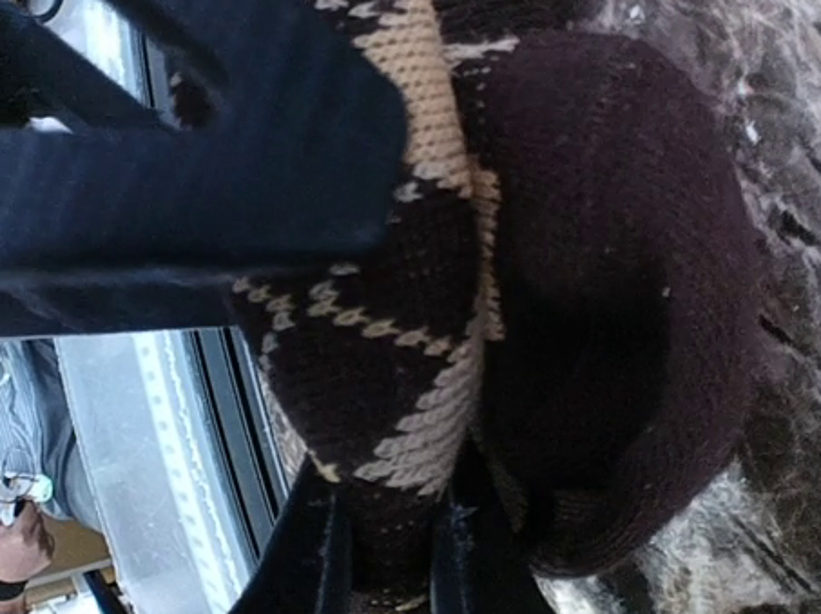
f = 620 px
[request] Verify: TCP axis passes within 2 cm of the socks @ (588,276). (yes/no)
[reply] no
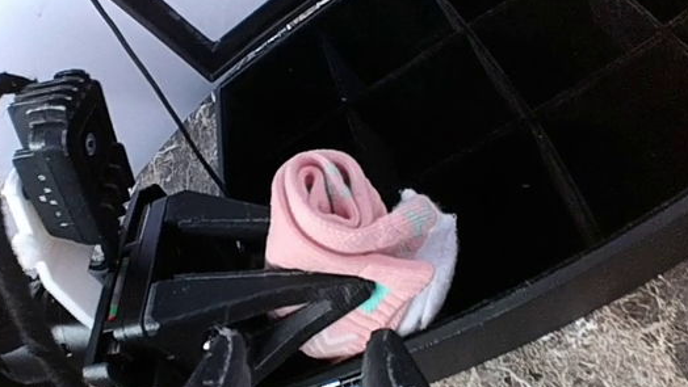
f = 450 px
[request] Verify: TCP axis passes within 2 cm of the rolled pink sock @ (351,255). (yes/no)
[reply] no
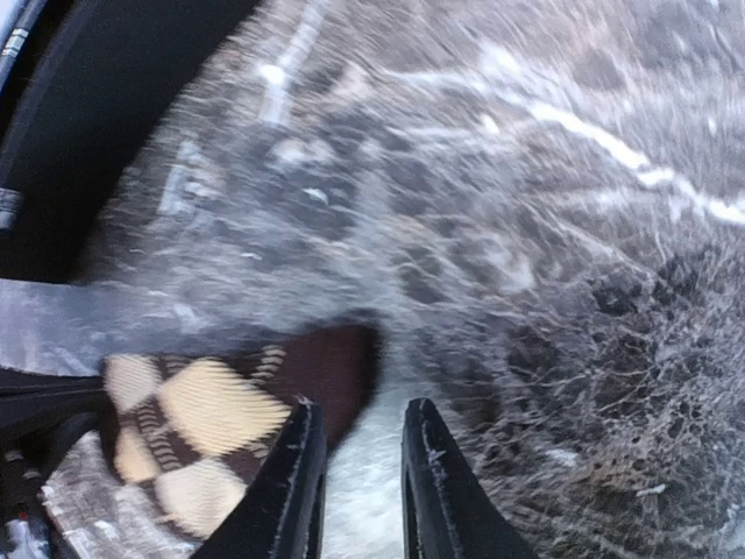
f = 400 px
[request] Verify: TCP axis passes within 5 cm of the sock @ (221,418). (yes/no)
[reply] no
